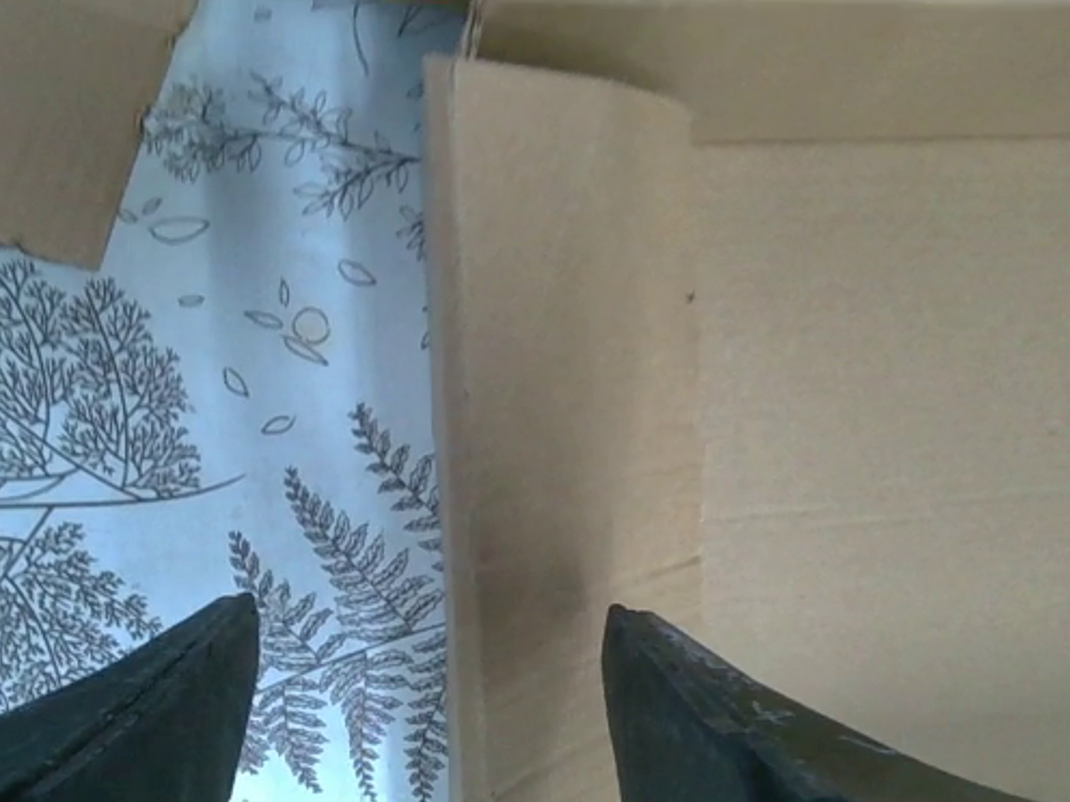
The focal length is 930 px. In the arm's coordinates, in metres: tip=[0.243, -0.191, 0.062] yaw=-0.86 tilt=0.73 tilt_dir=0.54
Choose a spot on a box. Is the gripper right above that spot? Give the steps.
Box: at (892, 255)
Going straight down, the gripper lands at: (388, 563)
Gap right in the picture ≈ 0.112 m
Gap up in the picture ≈ 0.069 m
Picture right, in the arm's axes = (cos(yaw), sin(yaw)) = (cos(-0.86), sin(-0.86)) = (0.652, -0.758)
Picture up, in the arm's axes = (-sin(yaw), cos(yaw)) = (0.758, 0.652)
Move = gap right × picture right + gap up × picture up = 0.112 × (0.652, -0.758) + 0.069 × (0.758, 0.652) = (0.125, -0.040) m
Goal = tip + move = (0.243, -0.191) + (0.125, -0.040) = (0.368, -0.231) m
Distance to move = √(0.125² + (-0.040)²) = 0.131 m
Lined up (within 0.02 m)? 0.131 ≥ 0.02, so no
